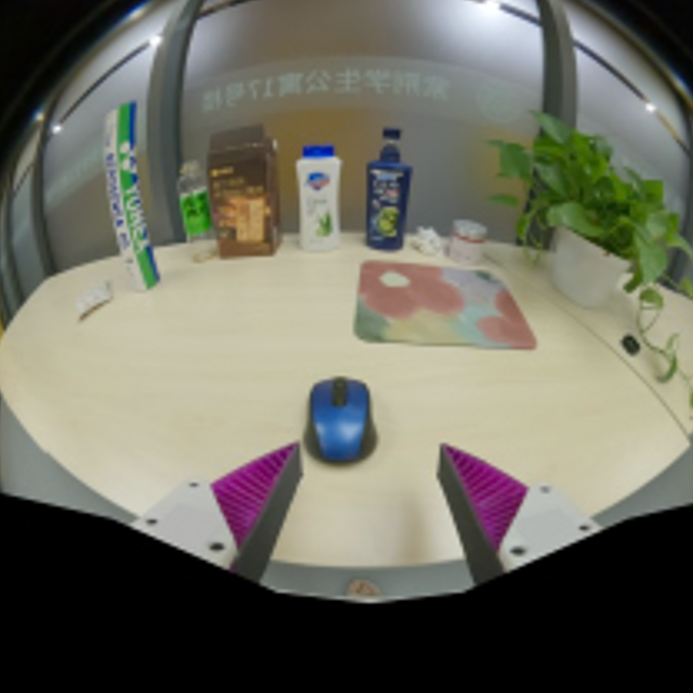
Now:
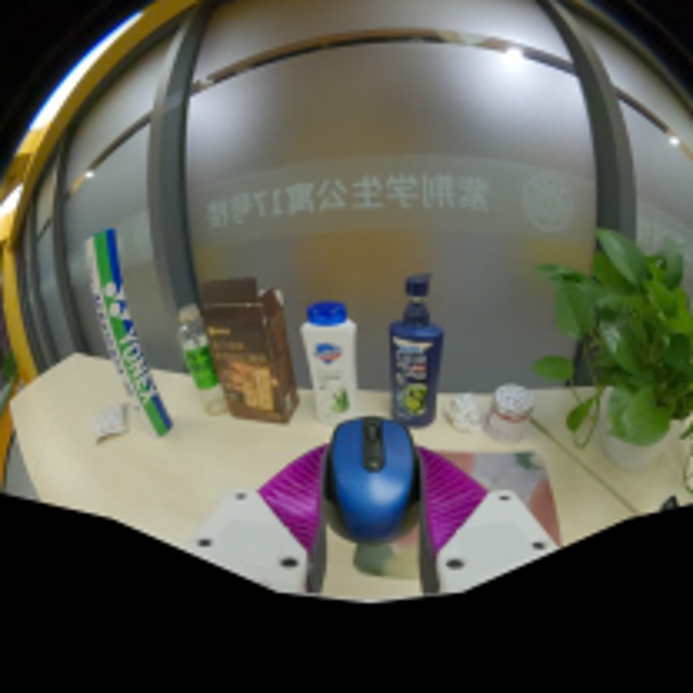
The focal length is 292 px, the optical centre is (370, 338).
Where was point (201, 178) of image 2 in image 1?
[199, 76]
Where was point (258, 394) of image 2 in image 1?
[250, 226]
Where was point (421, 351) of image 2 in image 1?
[394, 179]
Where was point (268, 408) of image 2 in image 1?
[258, 239]
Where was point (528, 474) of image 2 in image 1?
[489, 284]
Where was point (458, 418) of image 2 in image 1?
[423, 243]
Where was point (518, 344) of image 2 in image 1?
[470, 207]
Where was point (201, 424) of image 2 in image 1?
[190, 271]
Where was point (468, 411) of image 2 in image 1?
[431, 238]
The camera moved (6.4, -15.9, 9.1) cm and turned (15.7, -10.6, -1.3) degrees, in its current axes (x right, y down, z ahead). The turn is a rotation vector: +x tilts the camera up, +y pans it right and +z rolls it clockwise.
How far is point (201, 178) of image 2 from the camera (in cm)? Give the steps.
Match in image 1: (199, 76)
Lens distortion: too large to triangulate
Depth: about 50.0 cm
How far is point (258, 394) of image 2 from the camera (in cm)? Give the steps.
Match in image 1: (250, 226)
Lens distortion: too large to triangulate
Depth: about 45.6 cm
